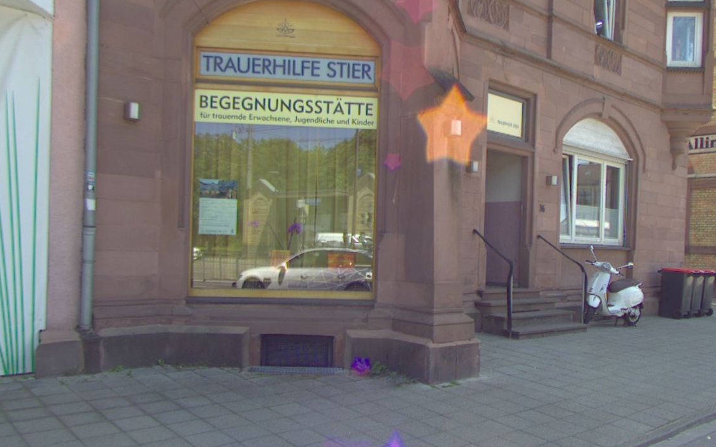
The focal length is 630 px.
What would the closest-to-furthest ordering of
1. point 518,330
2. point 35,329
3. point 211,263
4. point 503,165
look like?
point 35,329
point 211,263
point 518,330
point 503,165

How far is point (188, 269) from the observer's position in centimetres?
702

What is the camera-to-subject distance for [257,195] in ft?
25.1

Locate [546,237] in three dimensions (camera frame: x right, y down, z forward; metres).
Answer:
(3.35, 0.24, 11.18)

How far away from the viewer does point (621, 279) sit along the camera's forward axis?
37.8ft

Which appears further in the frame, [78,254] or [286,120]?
[286,120]

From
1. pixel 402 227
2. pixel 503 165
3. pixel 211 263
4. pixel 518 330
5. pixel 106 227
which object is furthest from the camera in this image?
pixel 503 165

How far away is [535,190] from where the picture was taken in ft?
36.4

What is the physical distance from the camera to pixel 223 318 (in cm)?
685

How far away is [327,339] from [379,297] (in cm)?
74

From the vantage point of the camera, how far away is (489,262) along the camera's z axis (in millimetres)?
11797

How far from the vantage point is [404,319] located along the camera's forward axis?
6790mm

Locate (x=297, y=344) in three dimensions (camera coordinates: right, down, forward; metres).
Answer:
(-0.67, 1.29, 6.96)

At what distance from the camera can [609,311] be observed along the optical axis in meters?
11.1

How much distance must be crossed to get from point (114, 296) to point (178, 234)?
35.4 inches

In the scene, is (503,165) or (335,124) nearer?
(335,124)

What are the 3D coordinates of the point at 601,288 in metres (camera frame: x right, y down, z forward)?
(4.33, 1.11, 11.11)

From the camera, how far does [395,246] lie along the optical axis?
276 inches

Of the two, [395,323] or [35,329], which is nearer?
[35,329]

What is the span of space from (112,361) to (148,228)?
4.51 feet

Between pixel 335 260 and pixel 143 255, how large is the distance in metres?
2.11

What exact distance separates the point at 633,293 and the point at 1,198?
33.2 feet

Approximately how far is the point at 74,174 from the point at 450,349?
162 inches
